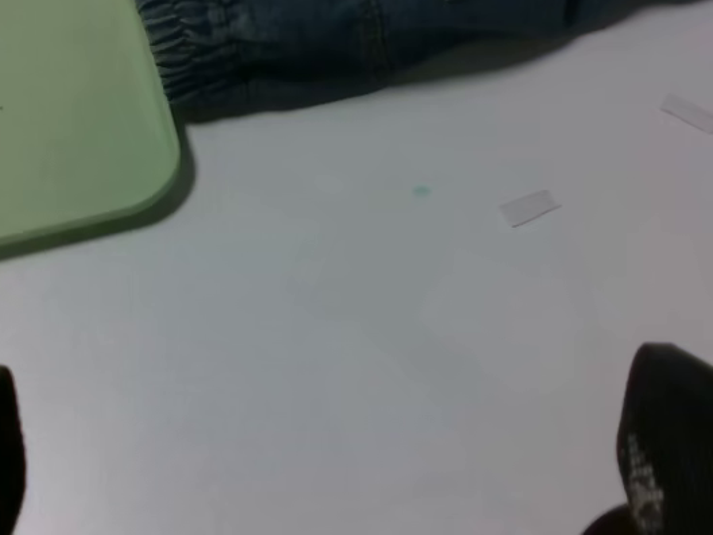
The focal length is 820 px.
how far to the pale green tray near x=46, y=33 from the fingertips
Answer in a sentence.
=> The straight-line distance between the gripper tips and the pale green tray is 30.0 centimetres.
